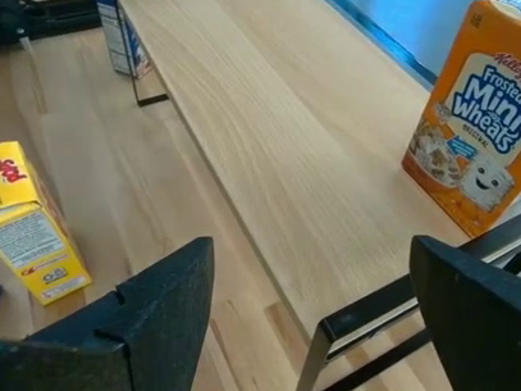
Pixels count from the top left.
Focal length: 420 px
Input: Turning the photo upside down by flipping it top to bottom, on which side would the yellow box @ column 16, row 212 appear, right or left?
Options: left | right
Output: left
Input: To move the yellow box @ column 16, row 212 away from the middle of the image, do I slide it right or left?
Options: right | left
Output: left
